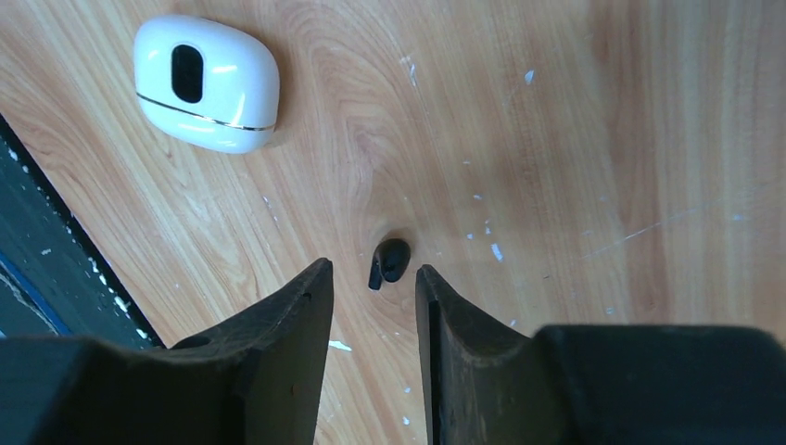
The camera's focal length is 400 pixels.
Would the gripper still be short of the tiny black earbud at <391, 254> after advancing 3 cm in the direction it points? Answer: no
